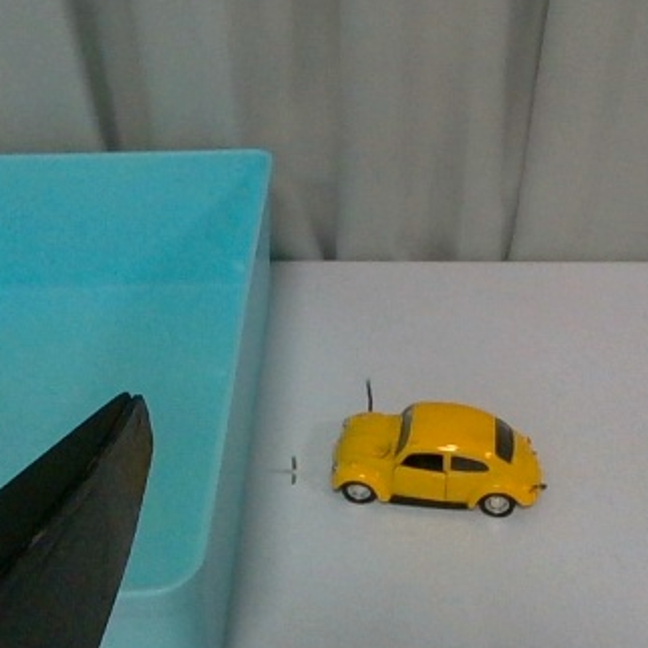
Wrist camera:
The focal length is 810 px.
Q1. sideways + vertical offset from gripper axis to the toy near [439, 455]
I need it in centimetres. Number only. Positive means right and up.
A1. 1.7, -21.8

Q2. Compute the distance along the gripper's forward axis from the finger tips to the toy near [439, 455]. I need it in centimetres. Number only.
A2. 20.4

